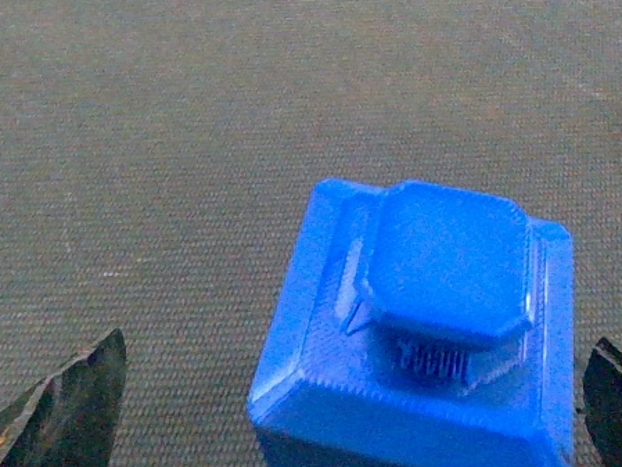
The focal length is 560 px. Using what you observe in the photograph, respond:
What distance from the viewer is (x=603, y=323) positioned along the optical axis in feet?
0.528

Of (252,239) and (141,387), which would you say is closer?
(141,387)

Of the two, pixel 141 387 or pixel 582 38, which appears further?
pixel 582 38

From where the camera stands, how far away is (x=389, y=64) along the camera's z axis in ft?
0.749

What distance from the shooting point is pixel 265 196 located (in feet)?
0.614

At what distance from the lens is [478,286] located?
0.220 feet

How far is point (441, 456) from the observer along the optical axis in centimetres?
7.6

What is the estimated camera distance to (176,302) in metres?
0.164

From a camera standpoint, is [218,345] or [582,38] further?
[582,38]

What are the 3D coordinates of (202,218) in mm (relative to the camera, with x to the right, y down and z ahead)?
(-35, -5, 182)

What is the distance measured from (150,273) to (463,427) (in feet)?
0.387

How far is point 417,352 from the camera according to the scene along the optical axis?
0.244ft

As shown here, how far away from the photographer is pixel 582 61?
0.228m

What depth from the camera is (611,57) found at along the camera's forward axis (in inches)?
9.05

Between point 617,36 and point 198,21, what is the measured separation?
0.589ft

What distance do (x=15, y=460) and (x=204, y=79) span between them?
0.176 meters

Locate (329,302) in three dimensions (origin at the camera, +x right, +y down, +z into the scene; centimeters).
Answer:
(0.3, 1.1, 8.5)

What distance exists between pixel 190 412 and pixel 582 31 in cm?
22.1

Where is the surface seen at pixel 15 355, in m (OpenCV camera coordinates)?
(-0.082, 0.034, 0.155)

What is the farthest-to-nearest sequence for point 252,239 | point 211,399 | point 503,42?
point 503,42, point 252,239, point 211,399

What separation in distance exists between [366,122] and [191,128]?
0.064m

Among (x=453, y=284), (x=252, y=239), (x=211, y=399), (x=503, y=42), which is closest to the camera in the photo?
(x=453, y=284)

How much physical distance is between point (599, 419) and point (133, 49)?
0.705 feet
